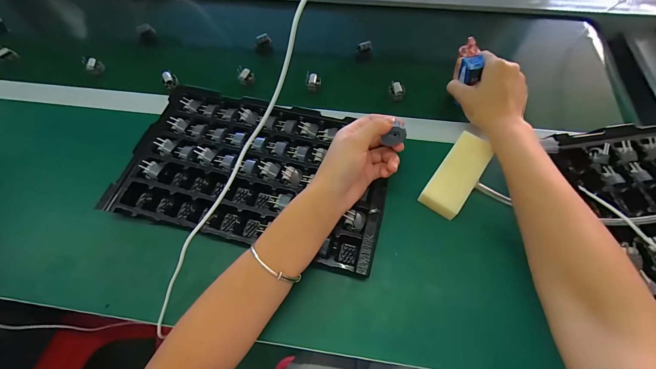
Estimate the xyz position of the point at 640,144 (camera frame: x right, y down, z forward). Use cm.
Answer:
(42.4, -5.5, 39.5)

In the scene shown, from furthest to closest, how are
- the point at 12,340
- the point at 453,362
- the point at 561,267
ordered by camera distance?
the point at 12,340
the point at 453,362
the point at 561,267

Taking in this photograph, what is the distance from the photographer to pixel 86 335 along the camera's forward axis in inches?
23.92

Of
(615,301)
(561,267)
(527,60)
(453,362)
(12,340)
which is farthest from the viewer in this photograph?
(527,60)

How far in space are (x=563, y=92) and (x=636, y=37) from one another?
0.15m

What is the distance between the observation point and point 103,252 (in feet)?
1.21

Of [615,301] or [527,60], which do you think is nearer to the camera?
[615,301]

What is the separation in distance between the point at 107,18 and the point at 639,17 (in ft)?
6.64

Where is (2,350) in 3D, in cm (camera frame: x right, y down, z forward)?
(-53.5, 27.3, 47.8)

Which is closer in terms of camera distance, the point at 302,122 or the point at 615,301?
the point at 615,301

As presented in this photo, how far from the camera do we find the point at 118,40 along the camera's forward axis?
5.173 ft

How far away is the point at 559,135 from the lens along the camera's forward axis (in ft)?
1.31

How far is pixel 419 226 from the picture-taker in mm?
383

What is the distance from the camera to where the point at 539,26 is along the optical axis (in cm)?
71.4

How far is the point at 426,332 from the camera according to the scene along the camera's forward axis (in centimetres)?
31.8

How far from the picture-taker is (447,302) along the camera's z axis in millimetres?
332

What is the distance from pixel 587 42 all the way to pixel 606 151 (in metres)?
0.32

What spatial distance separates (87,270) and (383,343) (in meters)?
0.37

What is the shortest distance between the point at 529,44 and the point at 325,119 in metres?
0.67

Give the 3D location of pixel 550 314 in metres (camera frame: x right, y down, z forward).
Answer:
(0.207, 0.121, 0.270)

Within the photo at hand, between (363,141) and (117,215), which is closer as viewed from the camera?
(363,141)

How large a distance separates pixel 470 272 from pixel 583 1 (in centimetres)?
67.6

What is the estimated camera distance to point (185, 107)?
1.475 feet
